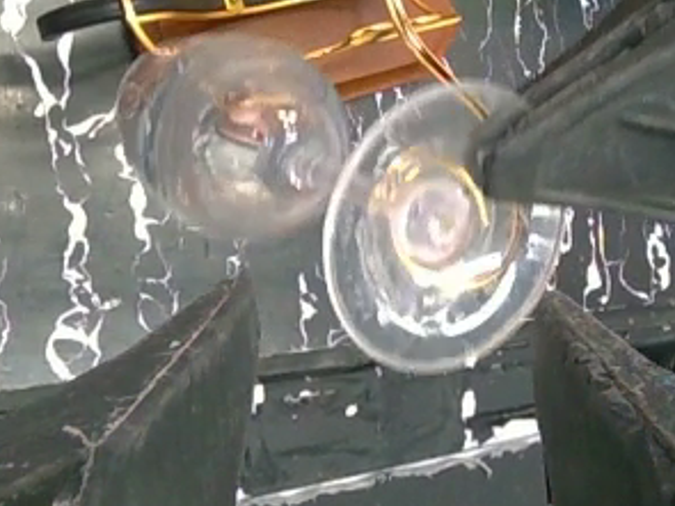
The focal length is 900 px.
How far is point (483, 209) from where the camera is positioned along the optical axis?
211 mm

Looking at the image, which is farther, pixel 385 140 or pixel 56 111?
pixel 56 111

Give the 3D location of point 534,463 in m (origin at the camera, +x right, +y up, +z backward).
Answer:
(0.136, -0.144, -0.617)

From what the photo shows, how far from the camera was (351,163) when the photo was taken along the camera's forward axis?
0.188 metres

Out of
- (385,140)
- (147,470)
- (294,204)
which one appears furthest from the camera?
(294,204)

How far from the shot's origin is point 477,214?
0.690ft

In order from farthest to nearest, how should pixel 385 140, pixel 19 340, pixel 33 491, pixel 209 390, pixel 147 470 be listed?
1. pixel 19 340
2. pixel 385 140
3. pixel 209 390
4. pixel 147 470
5. pixel 33 491

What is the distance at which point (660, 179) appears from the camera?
21.4 cm

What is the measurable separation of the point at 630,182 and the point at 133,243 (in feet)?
1.047

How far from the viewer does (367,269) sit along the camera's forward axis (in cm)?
19.5

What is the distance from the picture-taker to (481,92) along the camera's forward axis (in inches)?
8.07

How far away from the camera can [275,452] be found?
51.9 cm

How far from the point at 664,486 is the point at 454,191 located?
0.451ft

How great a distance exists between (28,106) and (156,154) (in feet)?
0.654

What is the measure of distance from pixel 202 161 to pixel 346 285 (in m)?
0.097

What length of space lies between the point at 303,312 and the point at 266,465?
88mm

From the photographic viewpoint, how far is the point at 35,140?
0.452 meters

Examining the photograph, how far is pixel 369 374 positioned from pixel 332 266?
37.1 cm

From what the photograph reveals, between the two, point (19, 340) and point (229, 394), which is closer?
point (229, 394)

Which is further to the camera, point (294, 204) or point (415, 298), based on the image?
point (294, 204)

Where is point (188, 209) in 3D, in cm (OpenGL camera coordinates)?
(-4.6, 1.4, -28.1)

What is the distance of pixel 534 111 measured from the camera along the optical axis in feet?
0.674

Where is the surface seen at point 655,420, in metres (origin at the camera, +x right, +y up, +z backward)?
(0.031, -0.016, -0.087)
